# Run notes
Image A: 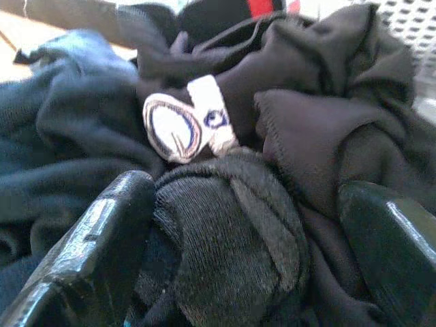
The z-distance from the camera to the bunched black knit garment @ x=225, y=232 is 0.085 meters.
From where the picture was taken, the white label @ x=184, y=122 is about 0.154 meters away.
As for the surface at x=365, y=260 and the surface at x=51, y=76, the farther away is the surface at x=51, y=76.
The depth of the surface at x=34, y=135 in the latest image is 0.140 meters.
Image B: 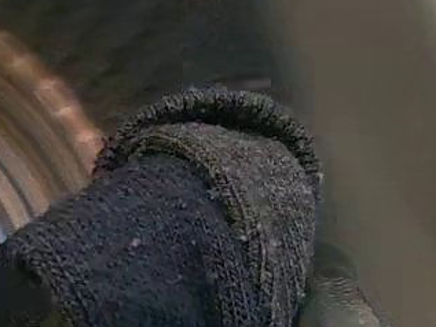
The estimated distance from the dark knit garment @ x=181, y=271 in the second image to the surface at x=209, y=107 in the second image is 0.034 meters.
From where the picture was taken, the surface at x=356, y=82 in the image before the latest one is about 0.128 meters away.
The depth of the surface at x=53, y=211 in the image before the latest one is 0.132 meters.
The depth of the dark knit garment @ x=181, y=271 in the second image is 0.062 meters.
